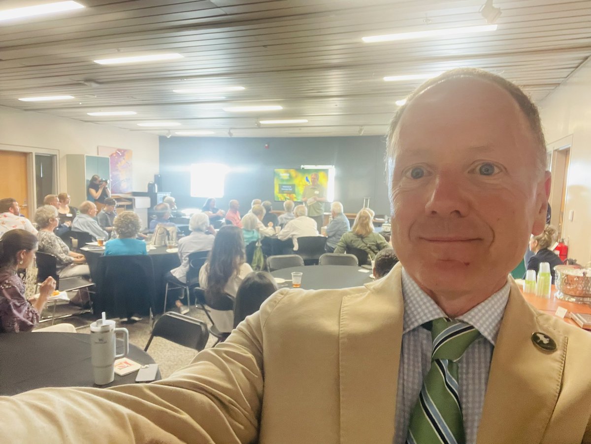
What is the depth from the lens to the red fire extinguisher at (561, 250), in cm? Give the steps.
Edge pixels: (562, 239), (562, 260)
Actual span across the view ≈ 27.6 cm
Span in the image = 260 - 239 = 21 px
Focal length ≈ 350 px
Depth = focal length × actual span / span in the image = 350 × 27.6 / 21 = 460.0 cm
